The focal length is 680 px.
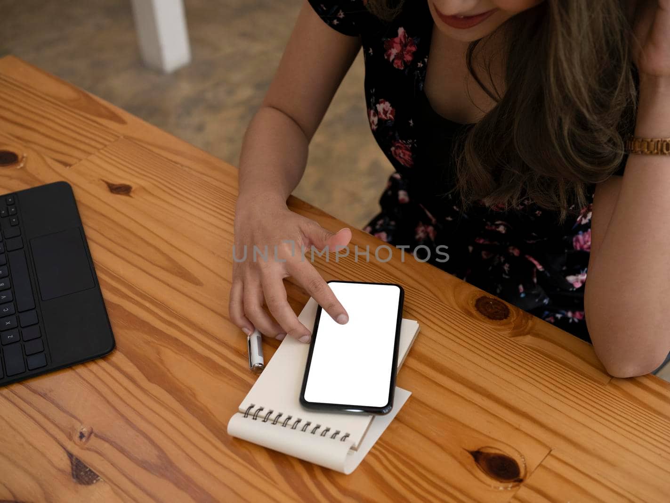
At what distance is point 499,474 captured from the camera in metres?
0.62

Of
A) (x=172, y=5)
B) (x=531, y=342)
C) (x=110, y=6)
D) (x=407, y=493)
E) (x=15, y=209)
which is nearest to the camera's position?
(x=407, y=493)

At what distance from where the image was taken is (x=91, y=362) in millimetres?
719

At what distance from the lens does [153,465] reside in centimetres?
63

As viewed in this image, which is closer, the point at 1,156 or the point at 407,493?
the point at 407,493

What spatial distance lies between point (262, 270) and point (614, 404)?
0.40m

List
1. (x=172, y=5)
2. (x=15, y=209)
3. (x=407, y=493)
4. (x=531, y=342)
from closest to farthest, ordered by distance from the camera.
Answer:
(x=407, y=493) → (x=531, y=342) → (x=15, y=209) → (x=172, y=5)

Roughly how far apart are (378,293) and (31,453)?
383mm

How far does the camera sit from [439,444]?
0.64m

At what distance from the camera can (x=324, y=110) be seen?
1.04 metres

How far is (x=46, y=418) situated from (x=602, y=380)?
22.1 inches

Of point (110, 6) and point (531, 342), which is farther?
point (110, 6)

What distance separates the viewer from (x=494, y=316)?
2.50 feet

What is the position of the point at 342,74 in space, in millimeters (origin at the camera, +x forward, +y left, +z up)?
(1027, -11, 265)

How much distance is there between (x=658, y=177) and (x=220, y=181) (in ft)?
1.76

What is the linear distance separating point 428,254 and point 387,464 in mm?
514

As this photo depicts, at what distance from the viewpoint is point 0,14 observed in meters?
2.63

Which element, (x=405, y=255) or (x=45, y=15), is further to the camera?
(x=45, y=15)

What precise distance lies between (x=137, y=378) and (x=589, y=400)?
1.50ft

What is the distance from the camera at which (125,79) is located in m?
2.37

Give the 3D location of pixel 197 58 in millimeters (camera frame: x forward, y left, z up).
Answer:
(2487, 497, 700)

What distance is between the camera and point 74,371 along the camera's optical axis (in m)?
0.71

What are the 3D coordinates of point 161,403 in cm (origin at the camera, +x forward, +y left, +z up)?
(68, 17, -15)
